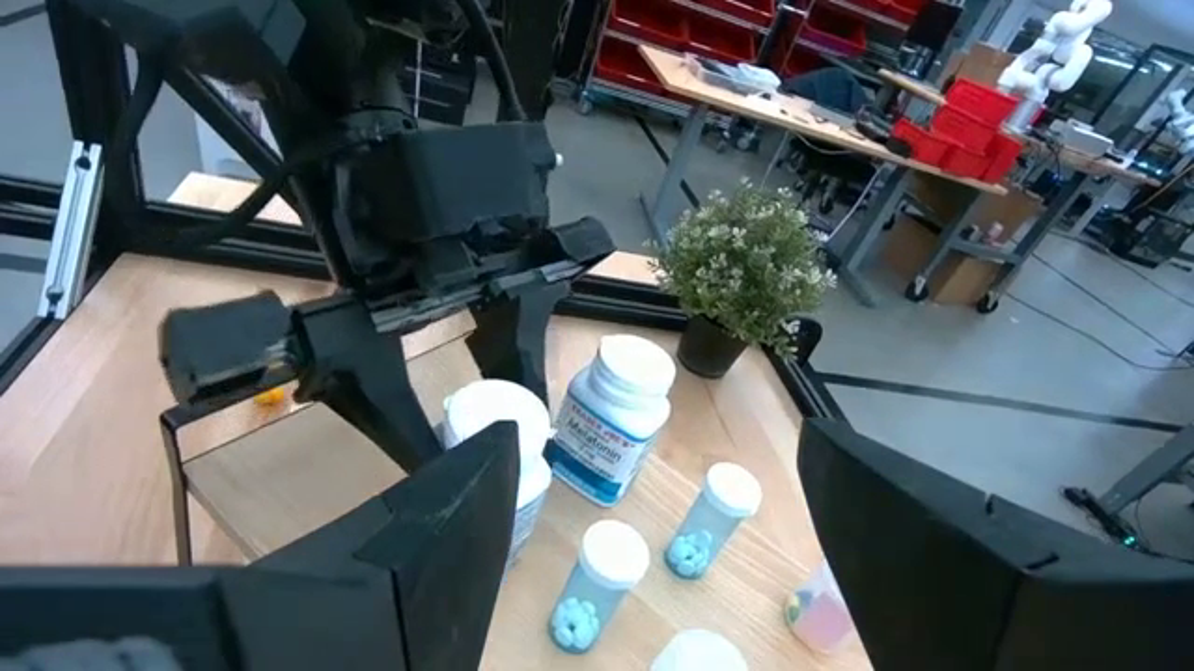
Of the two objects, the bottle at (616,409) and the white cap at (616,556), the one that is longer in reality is the bottle.
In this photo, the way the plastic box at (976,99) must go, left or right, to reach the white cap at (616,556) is left.
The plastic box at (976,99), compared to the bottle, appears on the right side in the image.
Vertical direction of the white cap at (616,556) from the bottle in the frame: down
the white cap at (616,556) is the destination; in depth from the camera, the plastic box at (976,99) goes closer
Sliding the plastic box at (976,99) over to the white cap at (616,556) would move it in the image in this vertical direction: down.
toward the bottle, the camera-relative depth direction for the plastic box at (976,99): closer
